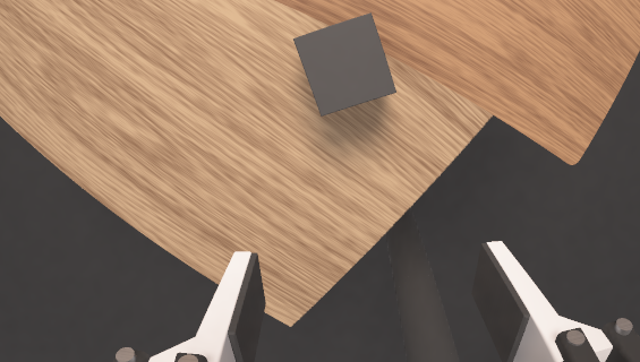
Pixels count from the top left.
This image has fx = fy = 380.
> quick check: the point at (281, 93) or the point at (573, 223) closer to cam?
the point at (281, 93)
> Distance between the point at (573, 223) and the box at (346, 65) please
approximately 129.4 centimeters
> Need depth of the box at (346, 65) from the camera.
approximately 30.4 centimeters
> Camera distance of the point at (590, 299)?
approximately 133.4 centimeters
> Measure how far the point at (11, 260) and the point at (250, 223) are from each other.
approximately 178.7 centimeters
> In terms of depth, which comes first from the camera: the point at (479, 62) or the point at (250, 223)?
the point at (479, 62)
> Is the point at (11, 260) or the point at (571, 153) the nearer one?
the point at (571, 153)
